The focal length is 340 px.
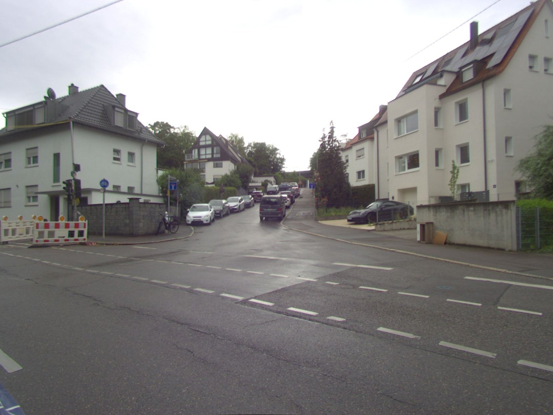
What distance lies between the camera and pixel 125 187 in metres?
27.9

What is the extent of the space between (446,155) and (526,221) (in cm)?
1618

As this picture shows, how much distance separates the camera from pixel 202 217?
24412 millimetres

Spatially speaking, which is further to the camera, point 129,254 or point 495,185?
point 495,185

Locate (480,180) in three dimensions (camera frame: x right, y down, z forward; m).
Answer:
(13.41, -1.75, 23.48)

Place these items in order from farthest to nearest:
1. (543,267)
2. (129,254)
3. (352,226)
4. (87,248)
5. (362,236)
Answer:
(352,226) > (362,236) > (87,248) > (129,254) > (543,267)

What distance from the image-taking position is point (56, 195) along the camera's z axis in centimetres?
2463

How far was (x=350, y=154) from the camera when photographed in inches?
1972

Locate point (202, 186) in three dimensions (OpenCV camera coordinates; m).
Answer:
(-6.45, -1.78, 29.46)

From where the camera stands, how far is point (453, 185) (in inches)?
891

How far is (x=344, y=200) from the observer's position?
31.7 meters

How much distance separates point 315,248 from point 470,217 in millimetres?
5501

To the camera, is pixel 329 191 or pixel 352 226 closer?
pixel 352 226

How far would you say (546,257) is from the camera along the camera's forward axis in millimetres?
9306

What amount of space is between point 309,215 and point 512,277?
2417 centimetres

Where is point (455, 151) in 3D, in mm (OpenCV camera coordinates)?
(12741, -3909, 25413)

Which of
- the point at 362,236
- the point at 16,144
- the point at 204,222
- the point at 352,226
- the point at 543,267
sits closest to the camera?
the point at 543,267

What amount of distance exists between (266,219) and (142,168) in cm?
1177

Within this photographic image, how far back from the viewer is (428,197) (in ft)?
84.7

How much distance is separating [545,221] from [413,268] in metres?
6.33

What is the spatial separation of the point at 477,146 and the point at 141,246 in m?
21.9

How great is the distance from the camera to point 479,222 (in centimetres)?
1208
